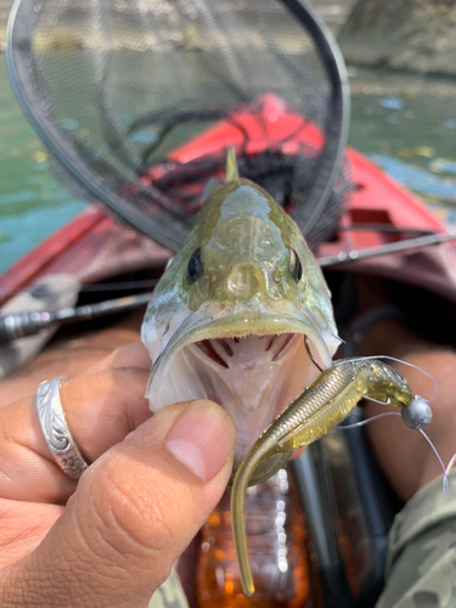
From the camera, how far is the soft plastic lure at (309, 429) (cm)? Roughly is fine.
12 centimetres

